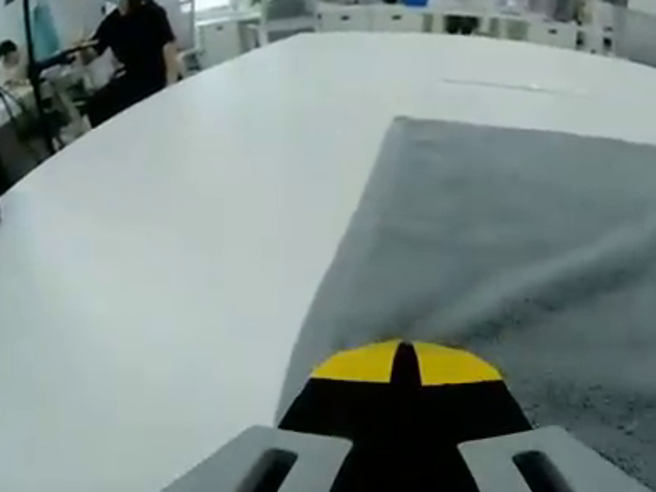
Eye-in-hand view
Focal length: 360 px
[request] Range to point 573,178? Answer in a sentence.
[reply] The camera sees point 573,178 at a depth of 8.2 inches.
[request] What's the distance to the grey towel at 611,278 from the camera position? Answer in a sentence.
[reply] Seen from the camera, the grey towel at 611,278 lies at a depth of 5.3 inches.
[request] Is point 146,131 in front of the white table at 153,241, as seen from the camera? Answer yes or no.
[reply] No.
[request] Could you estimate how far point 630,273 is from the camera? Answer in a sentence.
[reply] Measured from the camera, point 630,273 is 5.2 inches away.
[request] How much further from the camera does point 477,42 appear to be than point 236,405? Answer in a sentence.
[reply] In this image, point 477,42 is behind point 236,405 by roughly 23.9 inches.
